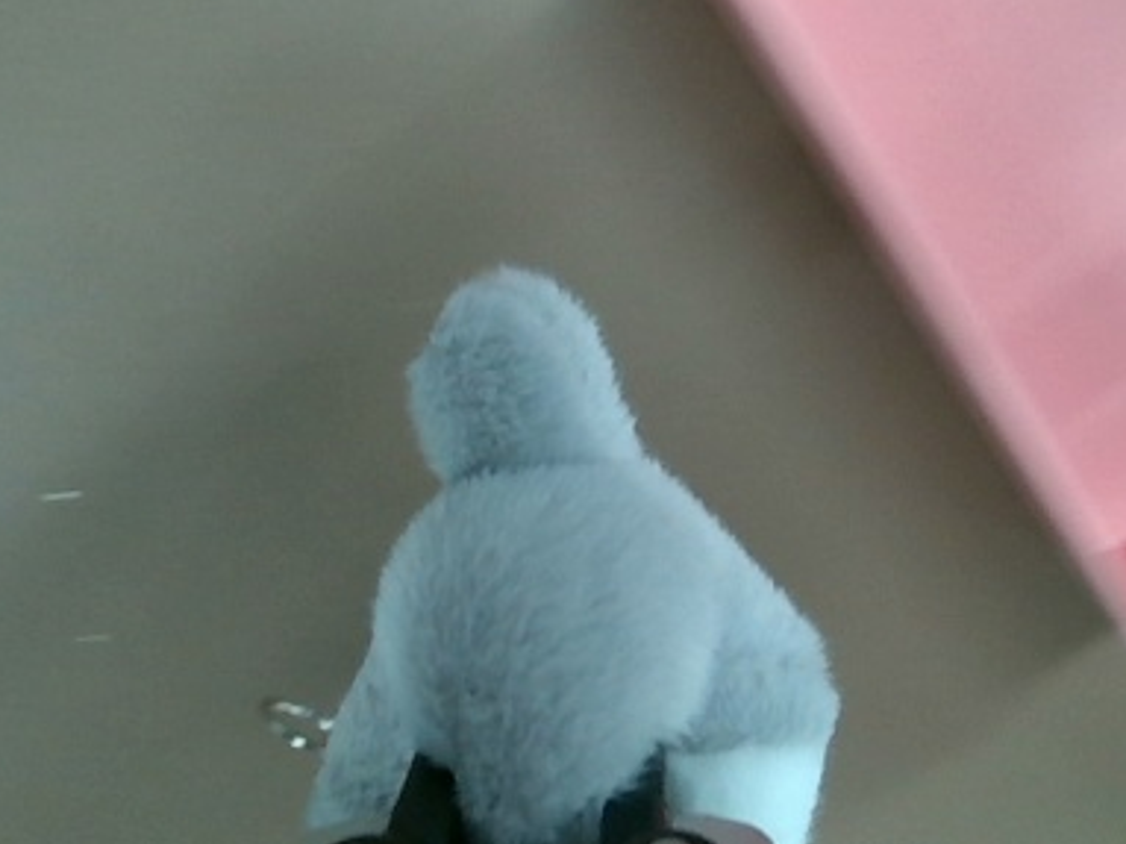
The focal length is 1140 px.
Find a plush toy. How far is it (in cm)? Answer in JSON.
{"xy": [574, 627], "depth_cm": 13.5}
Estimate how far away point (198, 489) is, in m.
0.403
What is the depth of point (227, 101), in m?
0.361
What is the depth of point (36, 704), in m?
0.425
